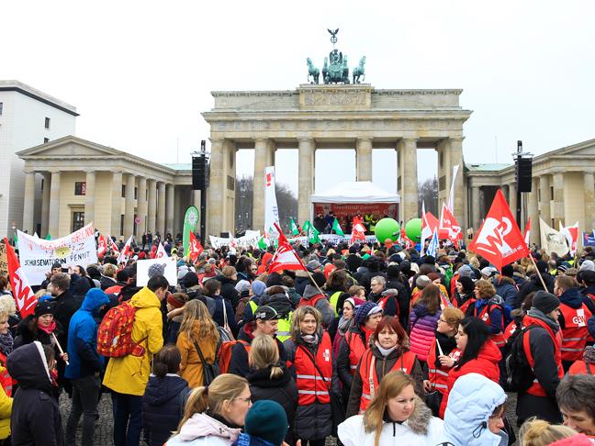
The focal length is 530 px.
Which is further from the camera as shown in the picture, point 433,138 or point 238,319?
point 433,138

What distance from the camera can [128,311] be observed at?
607 centimetres

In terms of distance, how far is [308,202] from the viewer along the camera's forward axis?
174ft

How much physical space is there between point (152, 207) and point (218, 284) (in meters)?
51.9

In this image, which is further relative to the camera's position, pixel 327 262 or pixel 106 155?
pixel 106 155

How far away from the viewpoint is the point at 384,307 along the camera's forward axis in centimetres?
753

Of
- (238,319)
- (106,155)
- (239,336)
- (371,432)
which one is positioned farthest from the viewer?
(106,155)

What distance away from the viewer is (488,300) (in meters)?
7.03

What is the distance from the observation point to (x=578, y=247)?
42.4 meters

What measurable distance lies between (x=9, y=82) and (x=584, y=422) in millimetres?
61657

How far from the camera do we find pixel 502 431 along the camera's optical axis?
364cm

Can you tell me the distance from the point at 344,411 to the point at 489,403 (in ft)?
9.17

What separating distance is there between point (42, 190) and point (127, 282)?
2050 inches

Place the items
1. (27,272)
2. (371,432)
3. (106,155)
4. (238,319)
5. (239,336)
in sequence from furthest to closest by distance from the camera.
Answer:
(106,155)
(27,272)
(238,319)
(239,336)
(371,432)

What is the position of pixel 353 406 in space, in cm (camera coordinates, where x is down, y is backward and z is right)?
(172, -496, 53)

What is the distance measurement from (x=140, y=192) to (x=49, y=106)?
1648 centimetres

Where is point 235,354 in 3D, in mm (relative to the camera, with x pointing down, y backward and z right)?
(1295, -5226, -609)

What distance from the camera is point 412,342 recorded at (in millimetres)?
6504

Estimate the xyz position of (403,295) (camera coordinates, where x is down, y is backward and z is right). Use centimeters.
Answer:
(116, -840, 168)

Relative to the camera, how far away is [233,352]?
5246mm

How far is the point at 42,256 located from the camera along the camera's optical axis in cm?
1227

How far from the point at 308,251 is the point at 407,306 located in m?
8.89

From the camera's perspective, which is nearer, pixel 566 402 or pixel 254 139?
pixel 566 402
